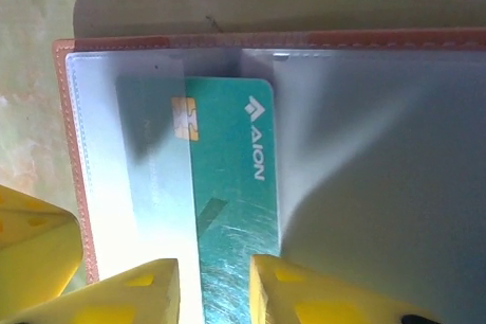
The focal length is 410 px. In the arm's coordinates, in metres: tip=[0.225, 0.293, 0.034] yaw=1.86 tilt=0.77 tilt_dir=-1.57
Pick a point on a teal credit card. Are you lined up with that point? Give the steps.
Teal credit card: pixel (209, 125)
Spot straight below the gripper: (243, 256)
Error right in the picture ~ -0.008 m
Error up in the picture ~ 0.032 m
Picture right, in the arm's axes = (cos(yaw), sin(yaw)) = (cos(1.86), sin(1.86)) = (-0.285, 0.958)
Picture up, in the arm's axes = (-sin(yaw), cos(yaw)) = (-0.958, -0.285)
Move = error right * picture right + error up * picture up = -0.008 * (-0.285, 0.958) + 0.032 * (-0.958, -0.285) = (-0.028, -0.017) m
Target = tip + move = (0.225, 0.293) + (-0.028, -0.017) = (0.197, 0.276) m
Distance to move = sqrt((-0.028)**2 + (-0.017)**2) = 0.033 m
Lined up (within 0.02 m)? 0.033 >= 0.02, so no
